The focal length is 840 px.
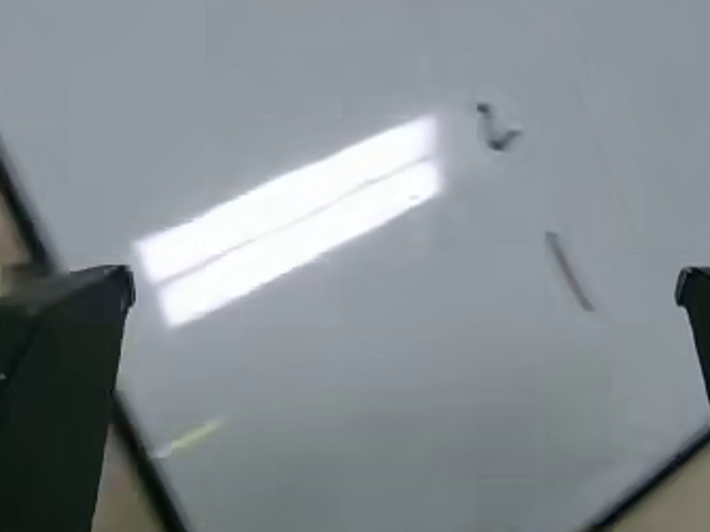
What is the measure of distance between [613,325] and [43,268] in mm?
154

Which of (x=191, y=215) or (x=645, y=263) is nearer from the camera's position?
(x=191, y=215)

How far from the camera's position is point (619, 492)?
8.83 inches

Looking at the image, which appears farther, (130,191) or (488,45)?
(488,45)

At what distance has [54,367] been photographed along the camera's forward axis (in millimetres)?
78

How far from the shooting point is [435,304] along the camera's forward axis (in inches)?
8.58

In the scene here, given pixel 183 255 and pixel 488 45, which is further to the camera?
pixel 488 45

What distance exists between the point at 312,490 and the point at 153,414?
0.04 m

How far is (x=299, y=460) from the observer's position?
192mm

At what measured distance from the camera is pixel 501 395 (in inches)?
8.59

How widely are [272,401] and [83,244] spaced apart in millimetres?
55

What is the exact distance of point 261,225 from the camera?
0.20m

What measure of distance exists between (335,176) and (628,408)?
10.3 centimetres

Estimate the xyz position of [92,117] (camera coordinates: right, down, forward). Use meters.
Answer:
(-0.061, -0.034, 0.190)

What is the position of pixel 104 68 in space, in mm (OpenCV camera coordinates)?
(-60, -47, 195)

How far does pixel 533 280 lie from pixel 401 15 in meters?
0.09

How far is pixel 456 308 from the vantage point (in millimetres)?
220

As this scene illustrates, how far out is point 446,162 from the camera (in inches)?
9.09

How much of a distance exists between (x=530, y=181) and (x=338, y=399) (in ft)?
0.29

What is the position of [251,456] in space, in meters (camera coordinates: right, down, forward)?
(-0.023, 0.043, 0.187)

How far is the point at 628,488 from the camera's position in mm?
226
